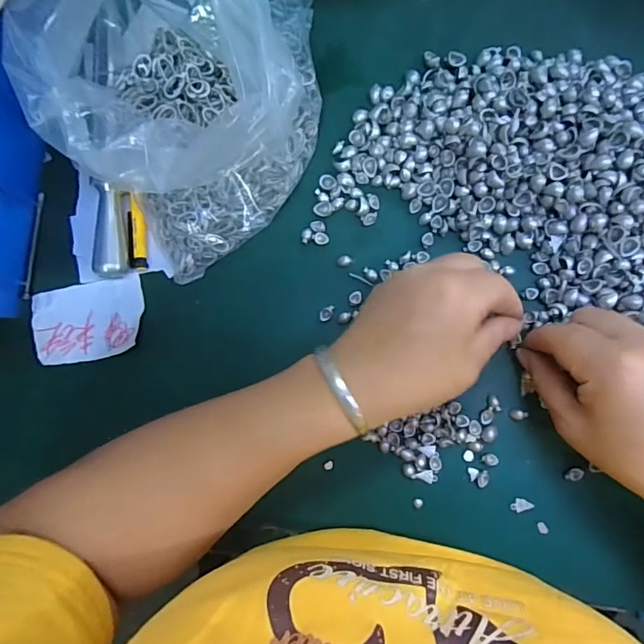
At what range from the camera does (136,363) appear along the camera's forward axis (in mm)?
327

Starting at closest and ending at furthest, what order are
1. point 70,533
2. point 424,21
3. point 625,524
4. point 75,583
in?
point 75,583
point 70,533
point 625,524
point 424,21

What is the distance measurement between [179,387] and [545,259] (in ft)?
0.845

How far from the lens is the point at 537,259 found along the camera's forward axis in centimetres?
29.7

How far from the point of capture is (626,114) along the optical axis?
283 mm

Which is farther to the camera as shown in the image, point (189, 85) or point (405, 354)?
point (189, 85)

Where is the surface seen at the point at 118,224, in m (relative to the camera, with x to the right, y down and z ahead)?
(-0.132, -0.064, 0.325)

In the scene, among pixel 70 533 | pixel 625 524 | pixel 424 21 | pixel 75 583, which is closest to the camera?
pixel 75 583

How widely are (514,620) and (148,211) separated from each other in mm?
315

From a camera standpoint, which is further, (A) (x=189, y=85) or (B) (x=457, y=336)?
(A) (x=189, y=85)

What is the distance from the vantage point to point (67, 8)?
282 millimetres

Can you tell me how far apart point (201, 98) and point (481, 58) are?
0.185 m

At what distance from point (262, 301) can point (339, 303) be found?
0.053 m

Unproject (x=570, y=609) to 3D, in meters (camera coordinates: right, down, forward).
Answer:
(0.118, 0.136, 0.209)

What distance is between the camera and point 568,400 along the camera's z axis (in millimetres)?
244

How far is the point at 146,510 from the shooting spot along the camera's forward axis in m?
0.239

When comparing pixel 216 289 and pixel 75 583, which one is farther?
pixel 216 289

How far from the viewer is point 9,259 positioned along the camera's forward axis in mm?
326

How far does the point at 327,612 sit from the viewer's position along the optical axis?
187 millimetres

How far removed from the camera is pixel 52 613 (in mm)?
190

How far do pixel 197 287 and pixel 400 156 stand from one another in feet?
0.530

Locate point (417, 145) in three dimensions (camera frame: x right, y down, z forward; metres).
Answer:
(0.064, -0.115, 0.308)

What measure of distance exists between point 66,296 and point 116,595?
194 mm
